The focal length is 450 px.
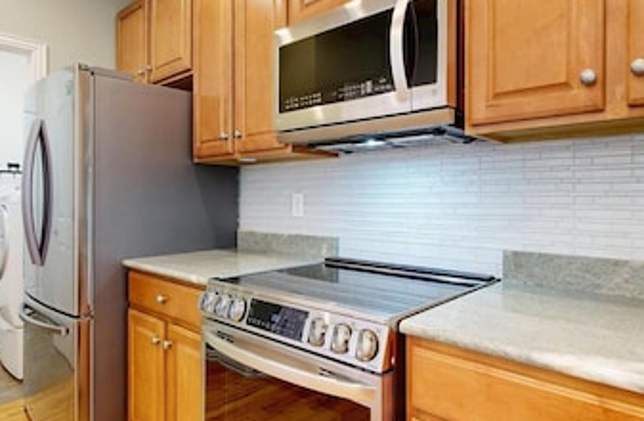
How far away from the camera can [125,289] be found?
2.07 meters

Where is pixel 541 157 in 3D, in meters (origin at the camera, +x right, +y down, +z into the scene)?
(0.72, -0.16, 1.42)

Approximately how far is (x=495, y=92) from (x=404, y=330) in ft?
2.26

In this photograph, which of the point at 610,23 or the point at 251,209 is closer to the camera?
the point at 610,23

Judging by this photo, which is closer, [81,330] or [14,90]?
[81,330]

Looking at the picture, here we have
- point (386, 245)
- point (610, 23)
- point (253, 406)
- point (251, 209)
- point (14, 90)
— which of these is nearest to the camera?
point (610, 23)

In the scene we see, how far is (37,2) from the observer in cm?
268

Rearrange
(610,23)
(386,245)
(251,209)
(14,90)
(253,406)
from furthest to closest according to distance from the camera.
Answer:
(14,90)
(251,209)
(386,245)
(253,406)
(610,23)

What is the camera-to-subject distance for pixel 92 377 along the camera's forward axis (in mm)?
1964

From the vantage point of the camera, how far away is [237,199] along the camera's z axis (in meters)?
2.53

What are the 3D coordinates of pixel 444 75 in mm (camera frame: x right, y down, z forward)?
(346, -364, 1249)

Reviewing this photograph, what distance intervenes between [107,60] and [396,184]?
2090mm

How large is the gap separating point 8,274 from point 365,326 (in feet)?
9.97

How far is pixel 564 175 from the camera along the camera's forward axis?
1372 millimetres

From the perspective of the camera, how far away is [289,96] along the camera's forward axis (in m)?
1.68

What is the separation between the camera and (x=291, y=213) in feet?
7.36

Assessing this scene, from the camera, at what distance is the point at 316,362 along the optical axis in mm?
1122

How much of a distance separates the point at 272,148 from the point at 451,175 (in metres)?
0.72

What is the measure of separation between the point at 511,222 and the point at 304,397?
35.1 inches

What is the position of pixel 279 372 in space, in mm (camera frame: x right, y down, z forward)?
(-108, 446, 1193)

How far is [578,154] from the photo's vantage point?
1.35 m

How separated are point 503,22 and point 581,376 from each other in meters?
0.91

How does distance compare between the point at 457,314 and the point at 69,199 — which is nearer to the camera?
the point at 457,314
